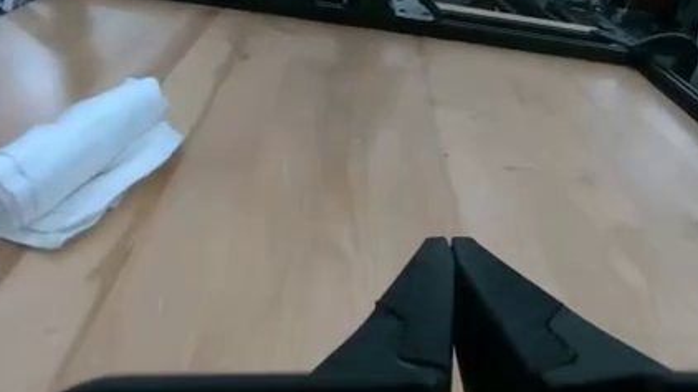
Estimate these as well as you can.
**What is the distance between the camera and the surface at (604, 239)?
Options: 70.7 cm | 23.1 cm | 33.6 cm | 48.7 cm**
33.6 cm

**How far away does the surface at (535, 52) sit from the point where this was shot?
Options: 63.8 cm | 29.6 cm**
63.8 cm

**Quick one: depth of the surface at (17, 27)?
Options: 49.6 cm | 28.7 cm**
49.6 cm

**How far do you reckon the surface at (536, 162) is from the surface at (578, 232)?
Options: 4.2 cm | 8.5 cm**
8.5 cm

**Find the depth of the surface at (417, 329).
Options: 6.8 cm | 10.1 cm**
6.8 cm

**Which of the surface at (536, 162) and the surface at (578, 232) is the camera farther from?
Options: the surface at (578, 232) | the surface at (536, 162)**
the surface at (536, 162)

**Where along the depth axis is the surface at (364, 343), counting from the camera?
Options: 2.3 cm | 3.8 cm | 6.5 cm | 11.1 cm**
6.5 cm

